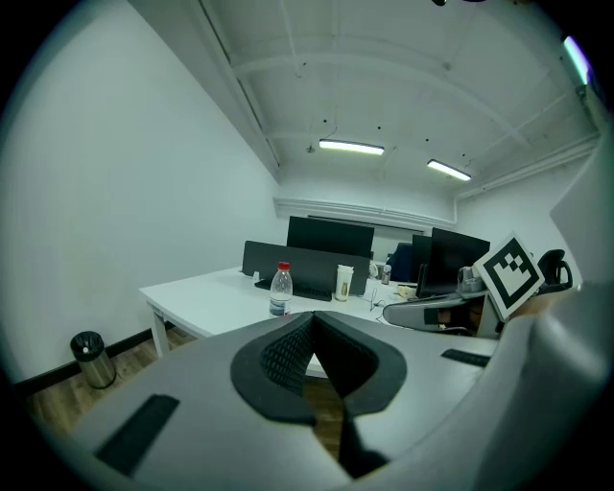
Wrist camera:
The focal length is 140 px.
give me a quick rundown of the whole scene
A fisheye view over a gripper shows an office with white walls, a white desk and several dark monitors. A clear bottle with a red cap and a white cup-like container stand on the desk, and a black and white square marker is on the right. Two bright strip lights hang from the white ceiling.

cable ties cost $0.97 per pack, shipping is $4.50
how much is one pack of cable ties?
$0.97 per pack

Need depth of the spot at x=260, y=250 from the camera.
Approximately 92 cm.

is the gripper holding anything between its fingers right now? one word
No

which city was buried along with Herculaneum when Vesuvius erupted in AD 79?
Pompeii

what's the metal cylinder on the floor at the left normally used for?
It looks like a trash bin, so it's for throwing away rubbish.

